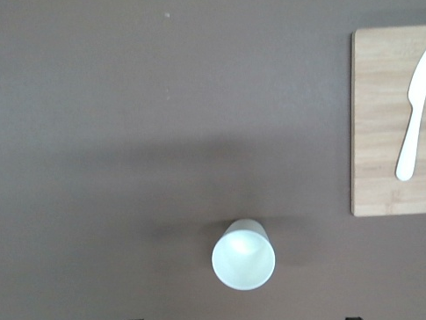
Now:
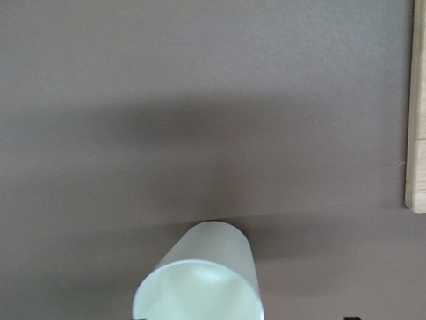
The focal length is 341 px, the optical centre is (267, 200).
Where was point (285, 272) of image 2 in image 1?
[285, 250]
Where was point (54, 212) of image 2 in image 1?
[160, 211]
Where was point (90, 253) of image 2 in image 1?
[176, 235]
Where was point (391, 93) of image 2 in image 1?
[341, 154]
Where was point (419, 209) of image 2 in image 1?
[357, 214]
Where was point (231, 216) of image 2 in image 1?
[256, 216]
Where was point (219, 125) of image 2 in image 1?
[252, 167]
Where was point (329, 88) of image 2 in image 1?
[309, 150]
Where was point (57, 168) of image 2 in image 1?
[165, 187]
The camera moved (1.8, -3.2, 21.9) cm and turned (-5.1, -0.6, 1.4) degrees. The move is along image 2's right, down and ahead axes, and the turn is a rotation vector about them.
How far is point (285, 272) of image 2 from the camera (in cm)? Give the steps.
Same point in image 1: (285, 250)
Lens distortion: small
Corrected for the turn = (285, 250) rotated by (5.1, 0.6, -1.4) degrees = (289, 219)
Shift in y = 219 - 272 = -53 px
Pixels from centre = 219 - 200 = 19 px
Depth = (focal length × move down - pixels from centre × move ahead) / shift = (341 × (-3.2) - 19 × 21.9) / (-53) = (-1091.2 - 416.1) / (-53) = -1507.3 / (-53) = 28.4 cm
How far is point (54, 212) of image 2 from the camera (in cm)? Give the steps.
Same point in image 1: (160, 211)
Lens distortion: small
Corrected for the turn = (160, 211) rotated by (5.1, 0.6, -1.4) degrees = (164, 183)
Shift in x = 164 - 54 = 110 px
Pixels from centre = 164 - 267 = -103 px
Depth = (focal length × move right - pixels from centre × move ahead) / shift = (341 × 1.8 - (-103) × 21.9) / 110 = (613.8 - (-2255.7)) / 110 = 2869.5 / 110 = 26.1 cm
